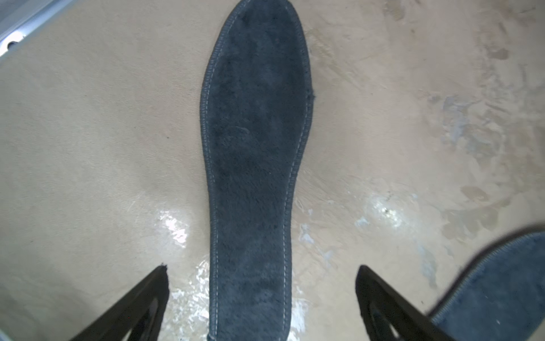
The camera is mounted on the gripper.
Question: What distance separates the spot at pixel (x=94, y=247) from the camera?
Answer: About 13.1cm

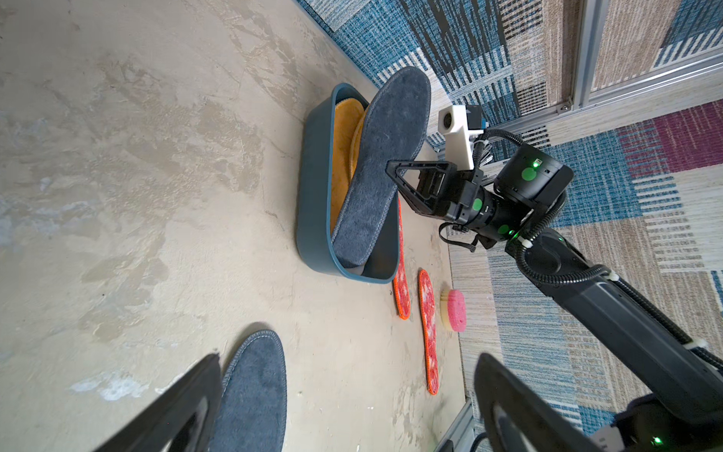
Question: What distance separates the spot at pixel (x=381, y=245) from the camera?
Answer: About 40.0cm

